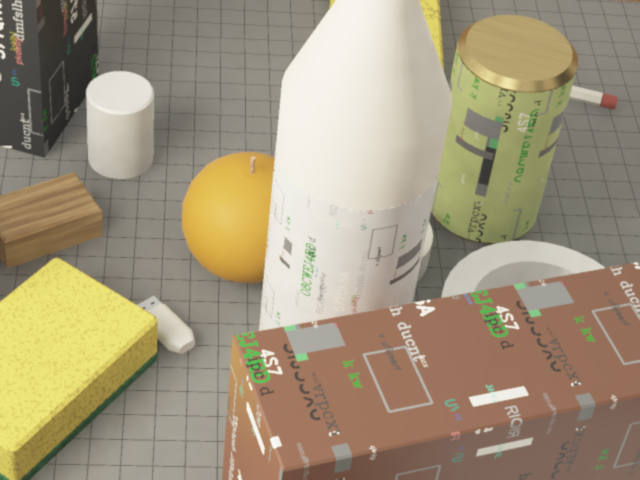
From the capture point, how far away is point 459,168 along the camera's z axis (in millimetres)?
819

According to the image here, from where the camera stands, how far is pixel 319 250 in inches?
26.30

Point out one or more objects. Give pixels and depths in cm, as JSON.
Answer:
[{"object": "can", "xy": [502, 126], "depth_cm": 78.6}, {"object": "plug", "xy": [169, 327], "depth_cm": 77.2}]

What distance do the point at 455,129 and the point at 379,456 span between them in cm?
35.7

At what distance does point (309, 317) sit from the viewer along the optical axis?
701mm

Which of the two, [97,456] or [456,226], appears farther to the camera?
[456,226]

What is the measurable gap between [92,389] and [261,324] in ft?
0.30

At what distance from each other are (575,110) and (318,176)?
357 mm

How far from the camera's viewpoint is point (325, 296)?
0.69 m

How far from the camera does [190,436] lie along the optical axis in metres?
0.73

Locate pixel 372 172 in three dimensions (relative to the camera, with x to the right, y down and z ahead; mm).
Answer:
(23, -29, 630)

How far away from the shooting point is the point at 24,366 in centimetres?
71.5

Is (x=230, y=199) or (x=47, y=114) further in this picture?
(x=47, y=114)

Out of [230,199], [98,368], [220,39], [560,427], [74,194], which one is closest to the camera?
[560,427]

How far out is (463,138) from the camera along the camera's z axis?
80.5cm

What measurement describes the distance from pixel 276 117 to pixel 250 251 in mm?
168

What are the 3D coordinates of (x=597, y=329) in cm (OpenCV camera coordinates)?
(10.0, 3.2, 52.5)

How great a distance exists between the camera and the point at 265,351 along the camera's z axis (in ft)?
1.65
